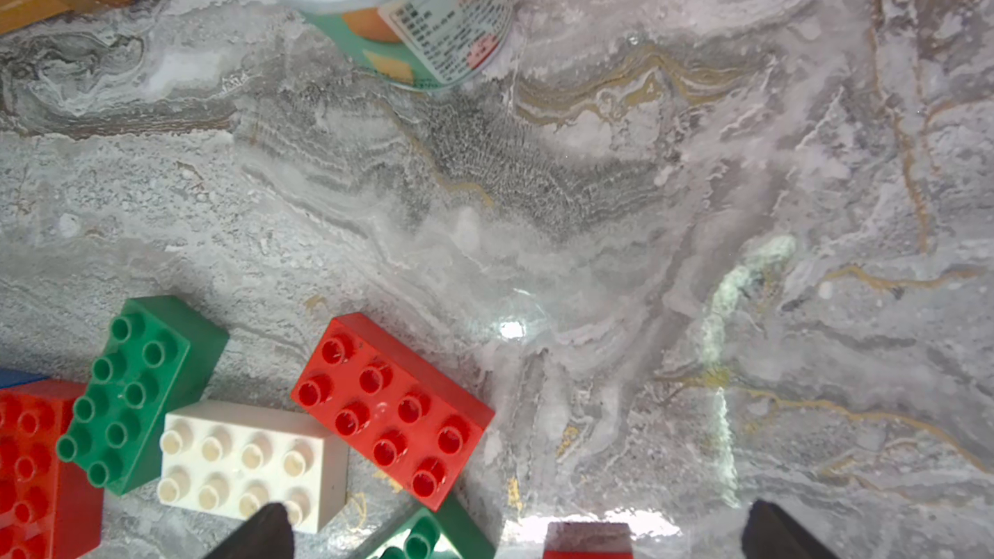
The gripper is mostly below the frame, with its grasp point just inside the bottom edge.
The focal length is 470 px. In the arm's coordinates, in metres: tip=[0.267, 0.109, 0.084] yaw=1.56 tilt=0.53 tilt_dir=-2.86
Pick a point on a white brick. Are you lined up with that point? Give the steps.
White brick: at (218, 436)
Spot straight below the gripper: (550, 425)
Error right in the image ≈ -0.115 m
Error up in the image ≈ -0.003 m
Image right, in the arm's axes = (cos(yaw), sin(yaw)) = (cos(1.56), sin(1.56)) = (0.011, 1.000)
Image up, in the arm's axes = (-sin(yaw), cos(yaw)) = (-1.000, 0.011)
Move = error right · image right + error up · image up = -0.115 · (0.011, 1.000) + (-0.003) · (-1.000, 0.011) = (0.002, -0.115) m
Target = tip + move = (0.267, 0.109) + (0.002, -0.115) = (0.269, -0.006) m
Length of the move = √(0.002² + (-0.115)²) = 0.115 m
Lined up (within 0.02 m)? 0.115 ≥ 0.02, so no
